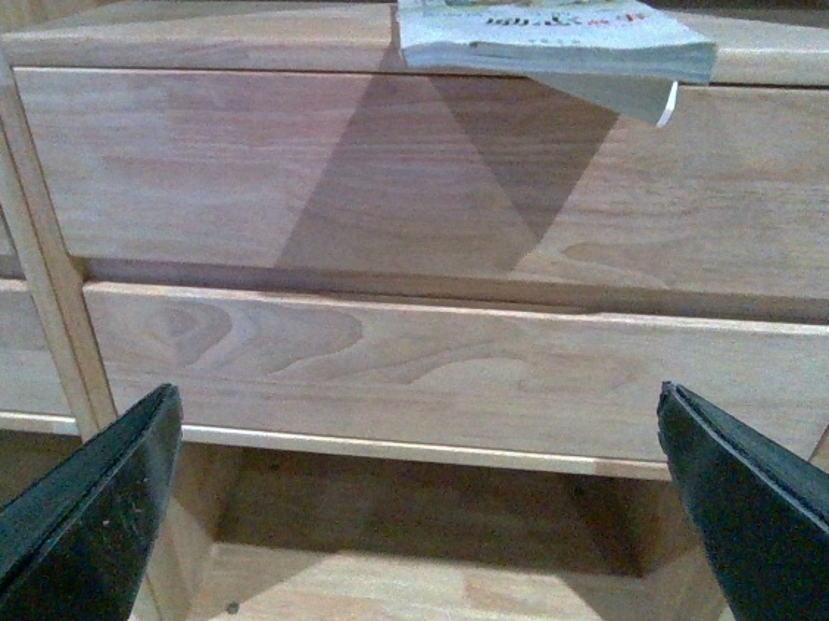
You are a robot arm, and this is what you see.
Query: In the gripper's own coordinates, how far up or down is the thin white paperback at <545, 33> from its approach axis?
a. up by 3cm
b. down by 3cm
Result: a
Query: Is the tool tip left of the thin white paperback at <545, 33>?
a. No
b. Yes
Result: b
